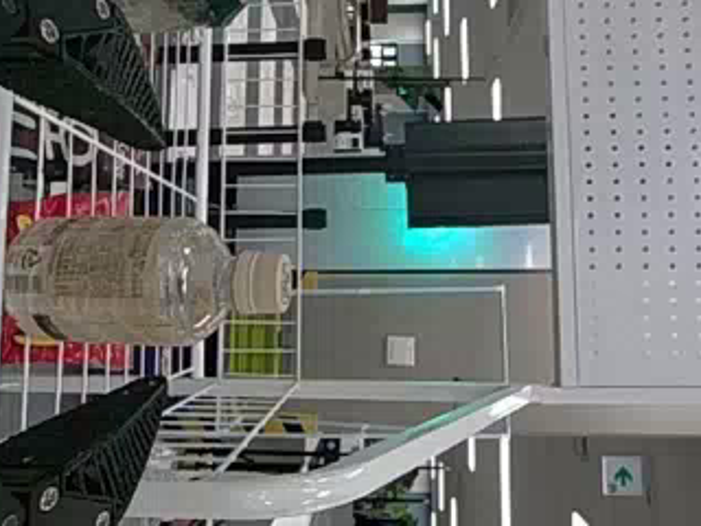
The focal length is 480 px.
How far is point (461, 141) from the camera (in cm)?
142.4
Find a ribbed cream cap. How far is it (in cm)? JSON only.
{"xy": [261, 283], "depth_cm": 22.3}
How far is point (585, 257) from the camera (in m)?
0.44
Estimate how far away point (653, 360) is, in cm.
43.8
